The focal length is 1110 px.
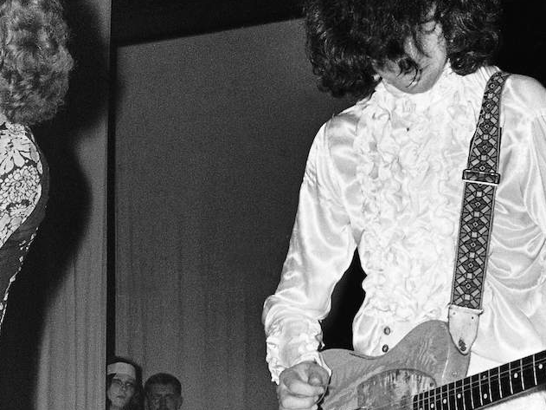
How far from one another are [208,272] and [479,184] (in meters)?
5.58

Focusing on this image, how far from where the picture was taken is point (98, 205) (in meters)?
6.24

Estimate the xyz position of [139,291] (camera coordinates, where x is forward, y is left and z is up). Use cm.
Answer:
(785, 95, -62)

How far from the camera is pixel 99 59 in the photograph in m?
6.25

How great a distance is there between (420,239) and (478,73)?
1.32ft

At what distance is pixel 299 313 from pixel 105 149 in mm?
3962

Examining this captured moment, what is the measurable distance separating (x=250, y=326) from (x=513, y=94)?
5.45 meters

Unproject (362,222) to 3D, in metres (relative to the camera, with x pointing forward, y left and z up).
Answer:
(2.44, -0.20, -0.04)

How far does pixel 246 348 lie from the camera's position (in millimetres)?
7569

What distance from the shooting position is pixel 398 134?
2421mm

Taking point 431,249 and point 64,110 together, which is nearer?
point 431,249

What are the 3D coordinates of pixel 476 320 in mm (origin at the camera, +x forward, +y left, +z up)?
(2149, -392, -222)

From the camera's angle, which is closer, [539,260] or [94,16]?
[539,260]

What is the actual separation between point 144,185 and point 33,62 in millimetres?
5318

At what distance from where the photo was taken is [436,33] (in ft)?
7.96

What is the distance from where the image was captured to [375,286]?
2.31 metres

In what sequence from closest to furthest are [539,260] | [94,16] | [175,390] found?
[539,260], [94,16], [175,390]

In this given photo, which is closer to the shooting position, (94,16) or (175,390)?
(94,16)

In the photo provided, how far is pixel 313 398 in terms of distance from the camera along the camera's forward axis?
232cm

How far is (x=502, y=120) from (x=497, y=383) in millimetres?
560

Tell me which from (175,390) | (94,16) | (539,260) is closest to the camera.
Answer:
(539,260)

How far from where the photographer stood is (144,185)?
786 centimetres

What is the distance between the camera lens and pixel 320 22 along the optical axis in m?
2.63
